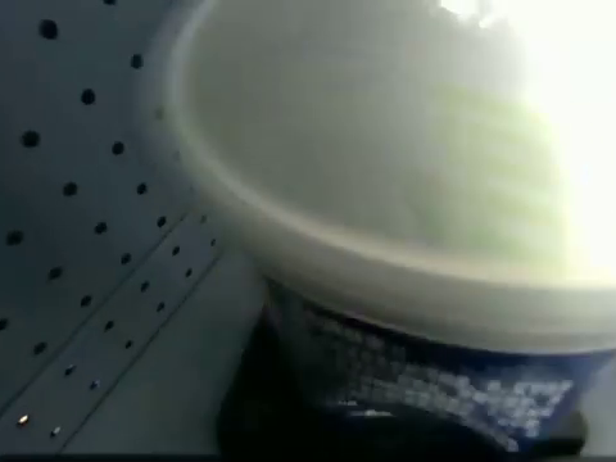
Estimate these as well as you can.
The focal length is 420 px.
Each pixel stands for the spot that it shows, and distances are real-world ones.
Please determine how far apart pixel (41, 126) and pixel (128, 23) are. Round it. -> 0.05m
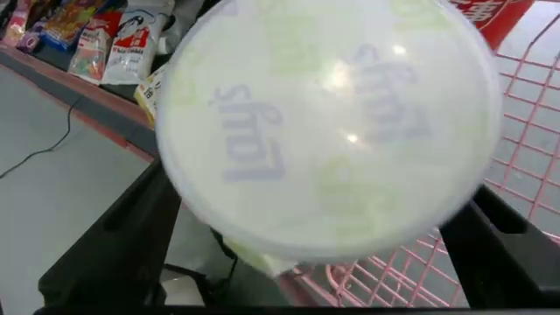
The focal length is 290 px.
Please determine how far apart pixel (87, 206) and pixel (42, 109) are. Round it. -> 0.75m
